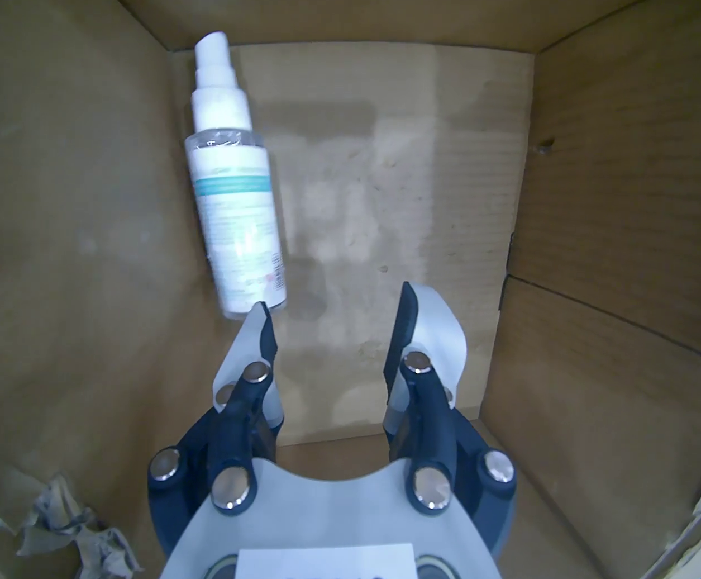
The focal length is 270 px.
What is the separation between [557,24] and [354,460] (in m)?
0.323

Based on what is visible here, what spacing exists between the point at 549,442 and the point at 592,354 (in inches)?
3.19

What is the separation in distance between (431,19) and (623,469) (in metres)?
0.272

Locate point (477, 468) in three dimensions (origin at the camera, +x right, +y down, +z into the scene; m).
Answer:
(0.031, 0.044, 0.065)

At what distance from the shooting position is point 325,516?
5.5 cm

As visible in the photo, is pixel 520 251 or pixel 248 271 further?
pixel 520 251

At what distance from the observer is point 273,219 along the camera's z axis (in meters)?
0.159

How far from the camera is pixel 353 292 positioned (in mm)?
201

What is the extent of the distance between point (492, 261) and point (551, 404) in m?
0.113

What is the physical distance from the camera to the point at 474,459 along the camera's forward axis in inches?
2.65

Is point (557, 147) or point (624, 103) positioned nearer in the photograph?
point (624, 103)

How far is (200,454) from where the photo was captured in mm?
70

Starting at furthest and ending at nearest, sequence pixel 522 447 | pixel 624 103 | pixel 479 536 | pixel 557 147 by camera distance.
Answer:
pixel 522 447 > pixel 557 147 > pixel 624 103 > pixel 479 536

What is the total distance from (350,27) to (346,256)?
0.130 meters

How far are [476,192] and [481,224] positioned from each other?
0.077ft

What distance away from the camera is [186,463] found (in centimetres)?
6.6

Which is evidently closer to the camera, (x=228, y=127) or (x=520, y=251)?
(x=228, y=127)

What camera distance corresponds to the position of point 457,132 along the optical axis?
0.575ft

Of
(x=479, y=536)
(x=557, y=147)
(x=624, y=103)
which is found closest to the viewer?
(x=479, y=536)

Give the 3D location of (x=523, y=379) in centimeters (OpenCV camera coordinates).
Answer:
(13.9, 7.4, 21.7)

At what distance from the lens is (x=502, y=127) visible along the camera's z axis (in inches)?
7.01

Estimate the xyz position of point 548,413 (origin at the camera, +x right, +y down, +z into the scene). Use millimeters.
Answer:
(147, 93, 198)

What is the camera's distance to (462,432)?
0.073 meters
